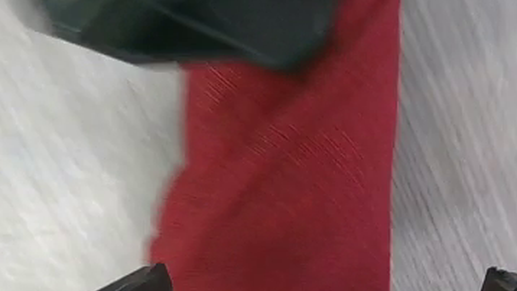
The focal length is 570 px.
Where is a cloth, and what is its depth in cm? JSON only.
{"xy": [272, 239], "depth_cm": 16.3}
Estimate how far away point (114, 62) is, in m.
0.18
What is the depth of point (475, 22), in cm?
20.0
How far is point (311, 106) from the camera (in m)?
0.16
